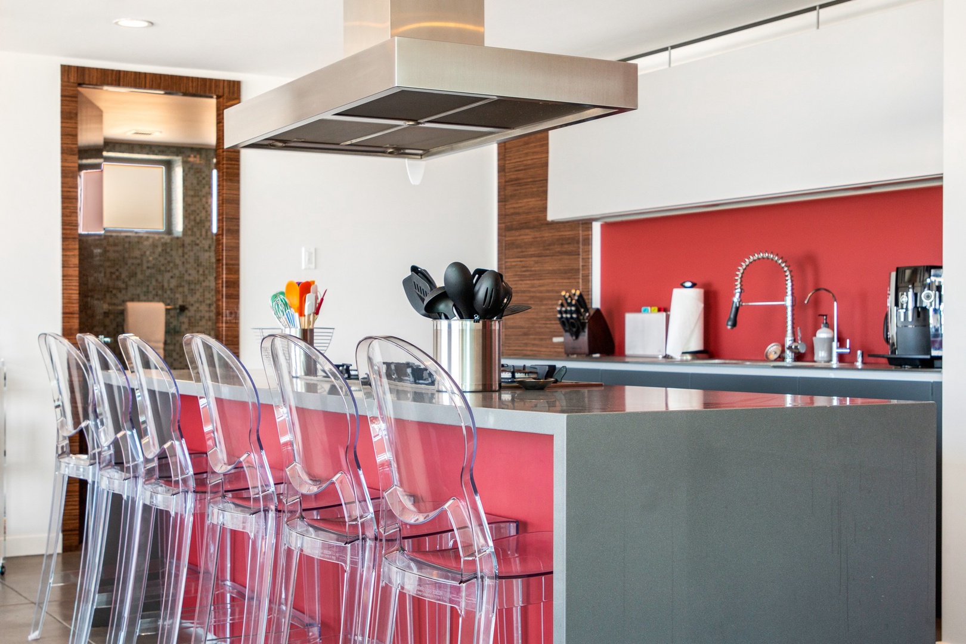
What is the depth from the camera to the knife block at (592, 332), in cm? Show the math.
Opposite edges: (563, 337), (612, 337)
Actual size parallel to the image plane ≈ 24.5 cm
Size in pixels = 612 - 563 = 49 px
Focal length ≈ 1010 px
Depth = focal length × actual size / size in pixels = 1010 × 24.5 / 49 = 505.0 cm
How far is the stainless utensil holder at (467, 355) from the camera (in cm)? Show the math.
Opposite edges: (467, 319), (467, 392)
Actual size parallel to the image plane ≈ 18.0 cm
Size in pixels = 392 - 319 = 73 px
Depth = focal length × actual size / size in pixels = 1010 × 18.0 / 73 = 249.0 cm
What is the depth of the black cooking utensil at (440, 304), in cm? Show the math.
Opposite edges: (440, 286), (440, 318)
Actual size parallel to the image plane ≈ 8.3 cm
Size in pixels = 318 - 286 = 32 px
Depth = focal length × actual size / size in pixels = 1010 × 8.3 / 32 = 262.0 cm
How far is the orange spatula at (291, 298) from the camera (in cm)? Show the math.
Opposite edges: (294, 281), (294, 311)
Actual size parallel to the image plane ≈ 10.1 cm
Size in pixels = 311 - 281 = 30 px
Depth = focal length × actual size / size in pixels = 1010 × 10.1 / 30 = 340.0 cm
